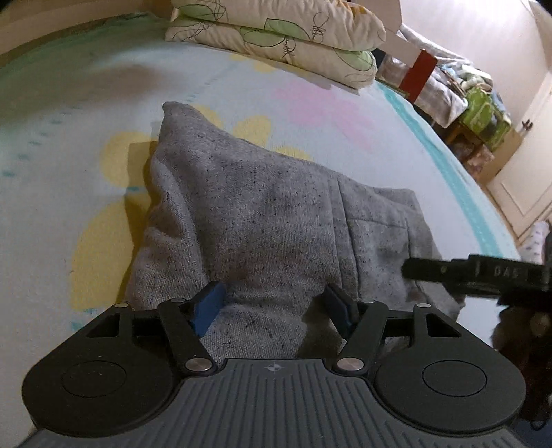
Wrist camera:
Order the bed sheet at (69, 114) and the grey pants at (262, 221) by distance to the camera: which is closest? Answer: the grey pants
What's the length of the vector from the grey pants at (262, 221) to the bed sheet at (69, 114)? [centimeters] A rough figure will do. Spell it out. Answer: thirty-two centimetres
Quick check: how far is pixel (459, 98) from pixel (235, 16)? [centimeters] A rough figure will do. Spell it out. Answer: one hundred sixty-six centimetres
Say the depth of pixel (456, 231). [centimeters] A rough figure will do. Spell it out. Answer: thirty-six centimetres
